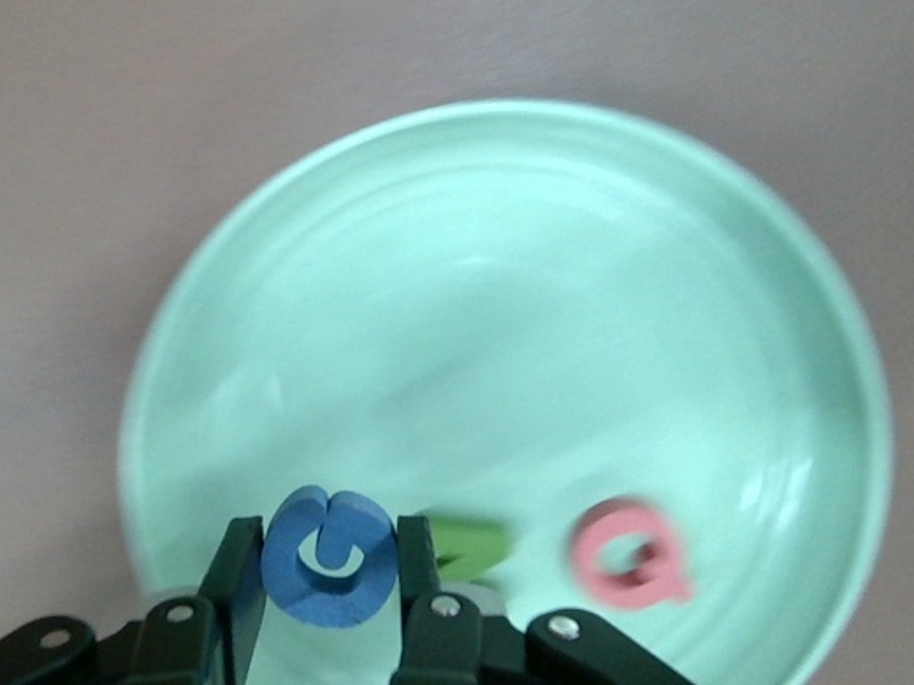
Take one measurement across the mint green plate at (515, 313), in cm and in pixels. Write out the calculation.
Real span ≈ 18.9 cm
Edges: (162, 306), (889, 459)
Span in the image = √((889 - 162)² + (459 - 306)²) = 743 px
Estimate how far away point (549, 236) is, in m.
0.189
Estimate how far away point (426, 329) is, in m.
0.195
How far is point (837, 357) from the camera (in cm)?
17.3
